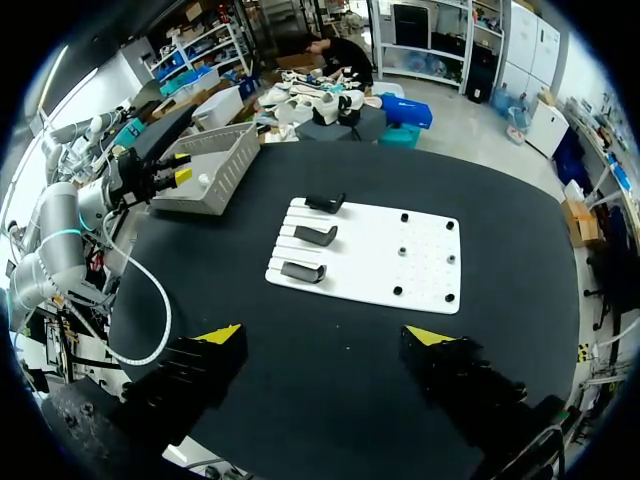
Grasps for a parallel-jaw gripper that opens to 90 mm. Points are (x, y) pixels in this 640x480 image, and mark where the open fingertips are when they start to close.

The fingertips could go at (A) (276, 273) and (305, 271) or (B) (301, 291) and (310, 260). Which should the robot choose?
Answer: B

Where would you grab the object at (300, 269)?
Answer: [[303, 289], [310, 262]]

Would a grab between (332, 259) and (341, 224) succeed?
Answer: Yes

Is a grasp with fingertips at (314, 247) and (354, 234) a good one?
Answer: No

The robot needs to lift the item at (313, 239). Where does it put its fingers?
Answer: [[314, 252], [320, 228]]

